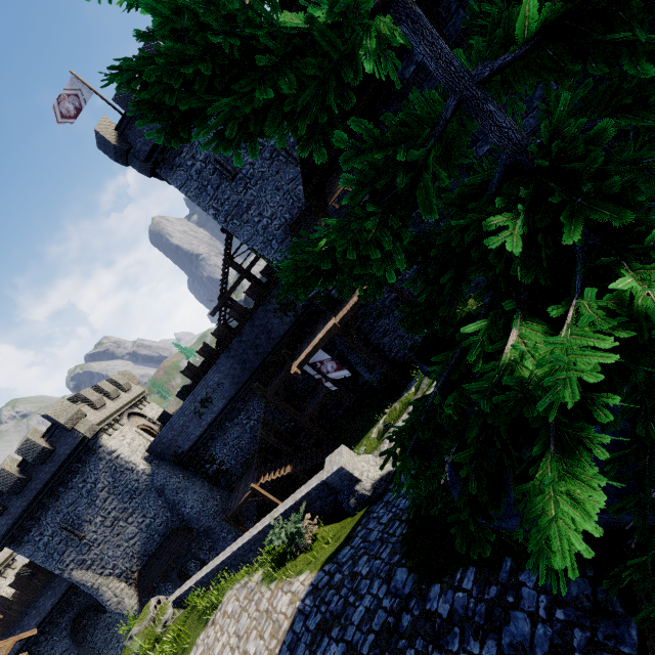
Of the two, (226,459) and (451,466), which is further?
(226,459)

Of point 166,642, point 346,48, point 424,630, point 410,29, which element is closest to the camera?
point 346,48

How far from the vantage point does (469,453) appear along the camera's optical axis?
161 cm

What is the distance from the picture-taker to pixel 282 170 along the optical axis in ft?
64.5

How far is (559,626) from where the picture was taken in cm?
406

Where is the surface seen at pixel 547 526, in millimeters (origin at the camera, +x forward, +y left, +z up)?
(1100, -737, -668)

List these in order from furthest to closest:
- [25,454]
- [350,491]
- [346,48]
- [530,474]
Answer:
[25,454]
[350,491]
[346,48]
[530,474]

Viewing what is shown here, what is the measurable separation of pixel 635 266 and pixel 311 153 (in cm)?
530

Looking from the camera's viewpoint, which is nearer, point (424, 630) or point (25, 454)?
point (424, 630)

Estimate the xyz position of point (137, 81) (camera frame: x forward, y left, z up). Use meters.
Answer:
(1.49, 0.86, 1.12)

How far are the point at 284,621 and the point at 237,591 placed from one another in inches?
164

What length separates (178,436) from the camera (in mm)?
25562

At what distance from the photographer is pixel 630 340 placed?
60.3 inches

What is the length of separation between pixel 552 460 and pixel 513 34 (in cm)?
245

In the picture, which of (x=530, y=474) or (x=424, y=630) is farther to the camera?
(x=424, y=630)

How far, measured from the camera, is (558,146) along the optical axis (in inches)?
74.3

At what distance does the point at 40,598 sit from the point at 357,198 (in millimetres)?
40333

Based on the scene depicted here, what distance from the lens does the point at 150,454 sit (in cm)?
2573

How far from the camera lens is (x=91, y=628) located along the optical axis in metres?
29.2

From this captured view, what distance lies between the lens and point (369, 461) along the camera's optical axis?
11.8 meters

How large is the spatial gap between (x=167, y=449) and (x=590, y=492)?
29.5 meters

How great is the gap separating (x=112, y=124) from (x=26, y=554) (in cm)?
2951

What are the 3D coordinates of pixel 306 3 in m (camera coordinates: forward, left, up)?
(2.48, 0.16, 2.45)
